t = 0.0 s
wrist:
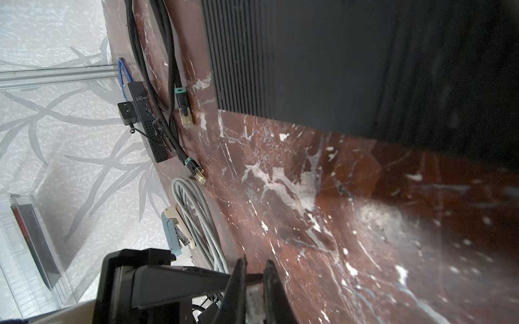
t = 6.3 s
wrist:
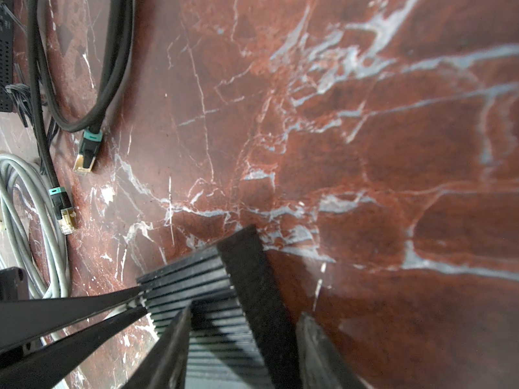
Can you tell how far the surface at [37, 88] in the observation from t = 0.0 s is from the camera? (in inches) around 22.7 inches
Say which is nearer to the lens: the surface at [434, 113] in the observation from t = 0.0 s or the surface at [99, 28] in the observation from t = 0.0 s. the surface at [434, 113] in the observation from t = 0.0 s
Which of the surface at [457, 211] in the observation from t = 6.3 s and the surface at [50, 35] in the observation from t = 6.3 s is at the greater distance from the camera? the surface at [50, 35] in the observation from t = 6.3 s
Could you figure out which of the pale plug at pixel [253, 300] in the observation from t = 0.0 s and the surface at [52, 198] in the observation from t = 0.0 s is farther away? the surface at [52, 198] in the observation from t = 0.0 s
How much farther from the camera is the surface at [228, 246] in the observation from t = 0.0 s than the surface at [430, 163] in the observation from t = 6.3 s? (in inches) 8.5 inches
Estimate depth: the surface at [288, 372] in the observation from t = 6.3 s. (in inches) around 3.5 inches
